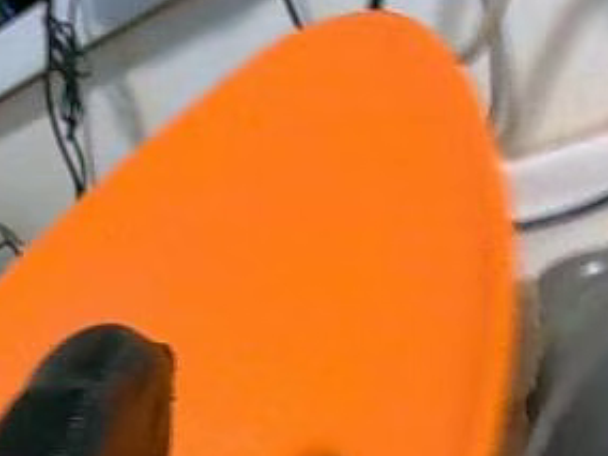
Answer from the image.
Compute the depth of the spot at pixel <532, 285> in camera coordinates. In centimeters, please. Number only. 39.9
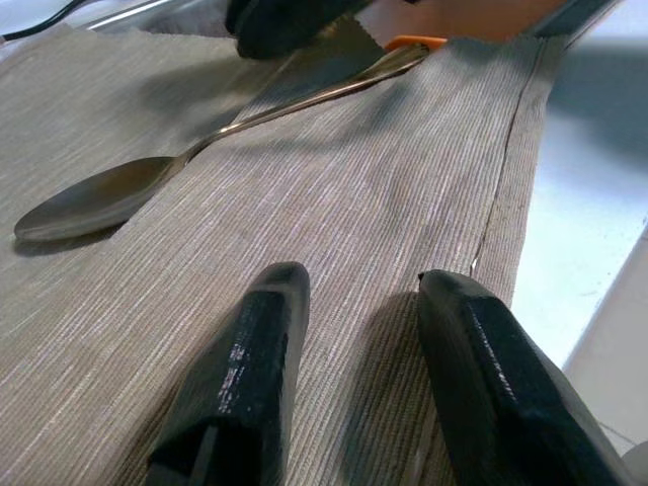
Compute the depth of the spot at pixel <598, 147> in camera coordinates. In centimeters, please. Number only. 15.7
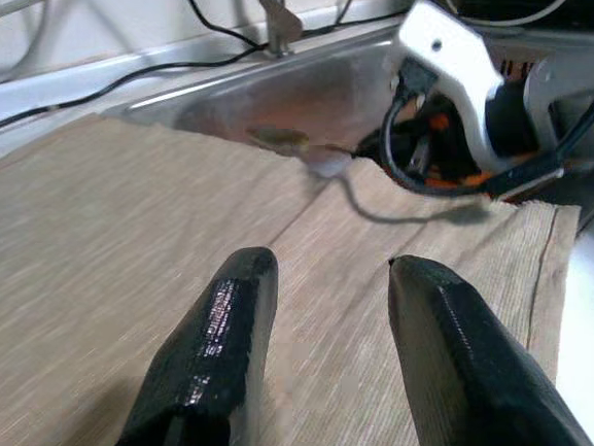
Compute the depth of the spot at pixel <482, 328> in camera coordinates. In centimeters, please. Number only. 6.7
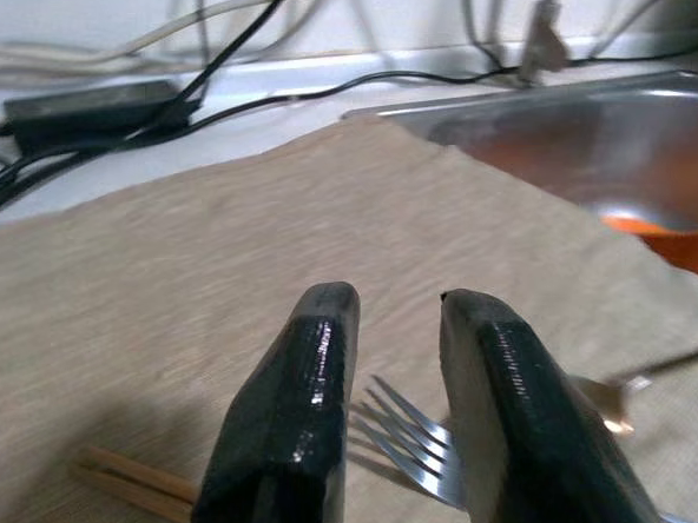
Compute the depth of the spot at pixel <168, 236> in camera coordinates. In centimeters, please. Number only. 28.5
